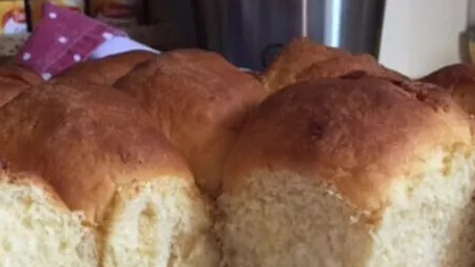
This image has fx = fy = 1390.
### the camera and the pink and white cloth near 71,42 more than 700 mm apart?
Yes

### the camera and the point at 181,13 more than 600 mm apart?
Yes

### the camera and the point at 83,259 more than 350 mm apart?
Yes

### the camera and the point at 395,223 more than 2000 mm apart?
No

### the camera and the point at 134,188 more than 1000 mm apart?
No

